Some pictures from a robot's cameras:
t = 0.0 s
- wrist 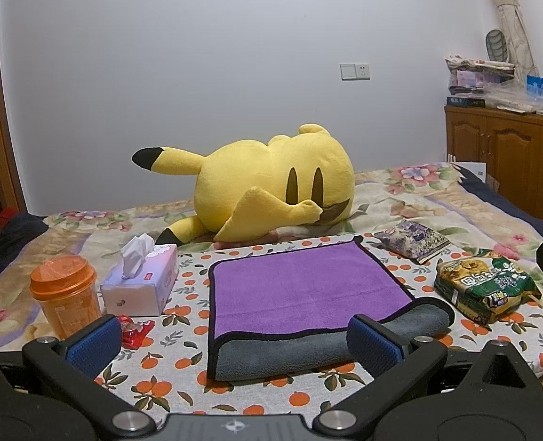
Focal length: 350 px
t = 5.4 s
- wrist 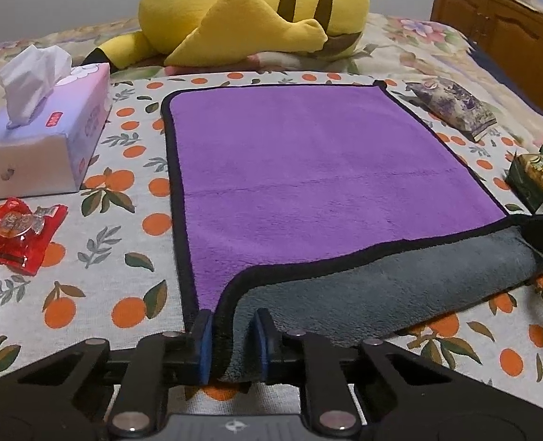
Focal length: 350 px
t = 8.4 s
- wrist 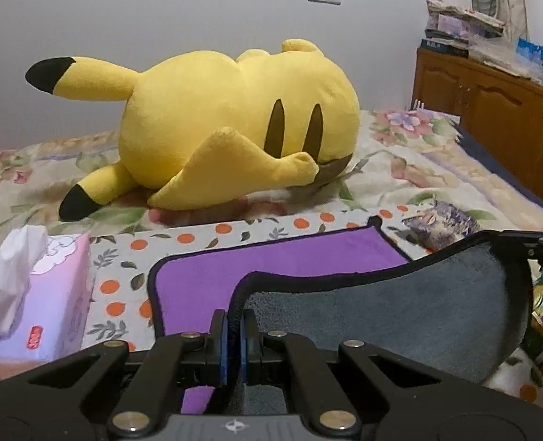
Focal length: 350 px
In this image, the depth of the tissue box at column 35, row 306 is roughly 21 cm.
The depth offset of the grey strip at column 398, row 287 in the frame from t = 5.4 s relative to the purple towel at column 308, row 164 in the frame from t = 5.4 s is -11 cm.
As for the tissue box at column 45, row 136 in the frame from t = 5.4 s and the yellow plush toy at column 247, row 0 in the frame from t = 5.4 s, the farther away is the yellow plush toy.
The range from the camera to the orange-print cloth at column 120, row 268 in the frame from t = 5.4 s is 20 cm.
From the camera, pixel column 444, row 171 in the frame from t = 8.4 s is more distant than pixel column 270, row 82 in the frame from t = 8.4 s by 22 cm.
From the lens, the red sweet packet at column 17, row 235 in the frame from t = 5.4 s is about 19 cm away.
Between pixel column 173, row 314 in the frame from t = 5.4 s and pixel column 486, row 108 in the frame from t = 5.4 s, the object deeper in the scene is pixel column 486, row 108 in the frame from t = 5.4 s.
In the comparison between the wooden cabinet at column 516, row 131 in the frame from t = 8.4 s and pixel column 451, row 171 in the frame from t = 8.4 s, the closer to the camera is pixel column 451, row 171 in the frame from t = 8.4 s.
